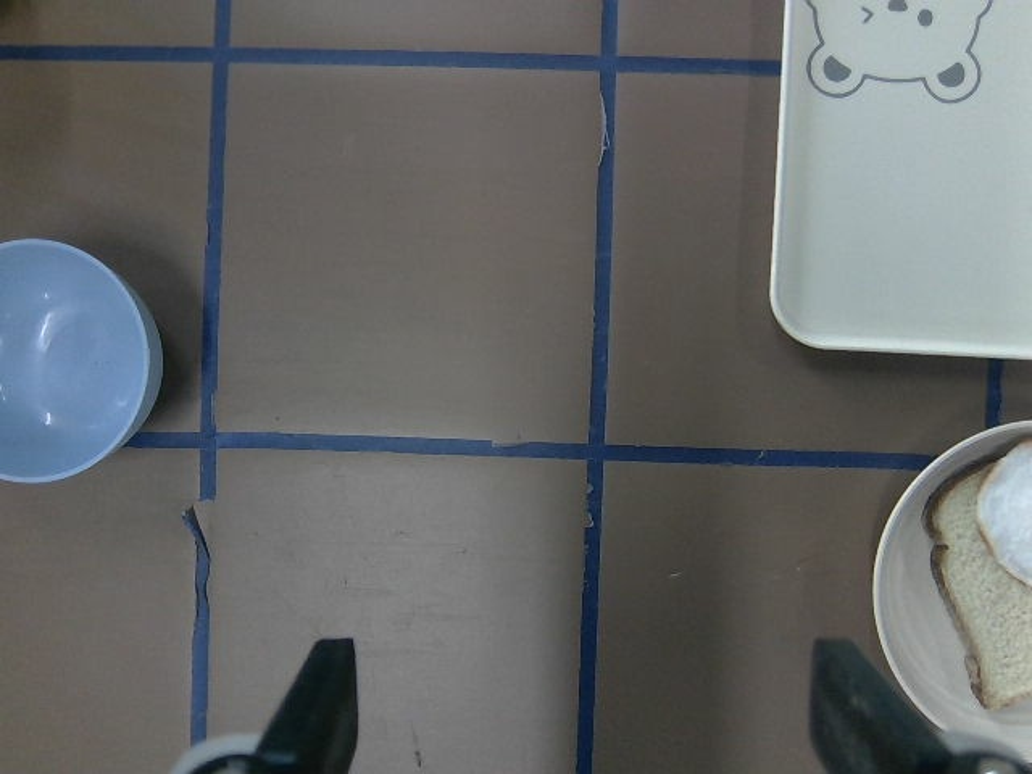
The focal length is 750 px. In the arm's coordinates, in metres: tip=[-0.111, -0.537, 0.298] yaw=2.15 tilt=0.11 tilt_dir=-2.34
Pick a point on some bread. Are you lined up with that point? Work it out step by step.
Bread: at (987, 600)
Going straight down, the gripper lands at: (553, 482)
Error right in the picture ≈ 0.257 m
Error up in the picture ≈ -0.070 m
Picture right, in the arm's axes = (cos(yaw), sin(yaw)) = (cos(2.15), sin(2.15)) = (-0.547, 0.837)
Picture up, in the arm's axes = (-sin(yaw), cos(yaw)) = (-0.837, -0.547)
Move = error right × picture right + error up × picture up = 0.257 × (-0.547, 0.837) + (-0.070) × (-0.837, -0.547) = (-0.082, 0.253) m
Goal = tip + move = (-0.111, -0.537) + (-0.082, 0.253) = (-0.193, -0.284) m
Distance to move = √((-0.082)² + 0.253²) = 0.266 m
Lined up (within 0.02 m)? 0.266 ≥ 0.02, so no
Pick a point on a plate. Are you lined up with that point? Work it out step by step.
Plate: at (919, 637)
Going straight down, the gripper lands at: (553, 482)
Error right in the picture ≈ 0.221 m
Error up in the picture ≈ -0.095 m
Picture right, in the arm's axes = (cos(yaw), sin(yaw)) = (cos(2.15), sin(2.15)) = (-0.547, 0.837)
Picture up, in the arm's axes = (-sin(yaw), cos(yaw)) = (-0.837, -0.547)
Move = error right × picture right + error up × picture up = 0.221 × (-0.547, 0.837) + (-0.095) × (-0.837, -0.547) = (-0.041, 0.237) m
Goal = tip + move = (-0.111, -0.537) + (-0.041, 0.237) = (-0.152, -0.300) m
Distance to move = √((-0.041)² + 0.237²) = 0.241 m
Lined up (within 0.02 m)? 0.241 ≥ 0.02, so no
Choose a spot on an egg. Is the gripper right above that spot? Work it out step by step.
Egg: at (1005, 495)
Going straight down, the gripper lands at: (553, 482)
Error right in the picture ≈ 0.263 m
Error up in the picture ≈ -0.007 m
Picture right, in the arm's axes = (cos(yaw), sin(yaw)) = (cos(2.15), sin(2.15)) = (-0.547, 0.837)
Picture up, in the arm's axes = (-sin(yaw), cos(yaw)) = (-0.837, -0.547)
Move = error right × picture right + error up × picture up = 0.263 × (-0.547, 0.837) + (-0.007) × (-0.837, -0.547) = (-0.138, 0.224) m
Goal = tip + move = (-0.111, -0.537) + (-0.138, 0.224) = (-0.249, -0.313) m
Distance to move = √((-0.138)² + 0.224²) = 0.263 m
Lined up (within 0.02 m)? 0.263 ≥ 0.02, so no
